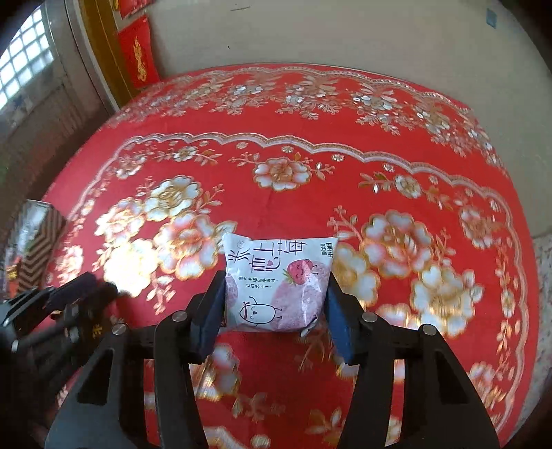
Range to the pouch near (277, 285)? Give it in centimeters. Depth: 10.3 centimeters.
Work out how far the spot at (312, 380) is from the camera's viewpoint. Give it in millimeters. I'd say 99 millimeters.
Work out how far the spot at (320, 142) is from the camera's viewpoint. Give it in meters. Around 0.203 meters.
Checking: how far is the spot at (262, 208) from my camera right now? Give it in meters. Looks like 0.166 meters.
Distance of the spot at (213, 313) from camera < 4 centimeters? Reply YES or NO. NO.
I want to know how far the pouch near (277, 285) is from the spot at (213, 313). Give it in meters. 0.036 meters or so.
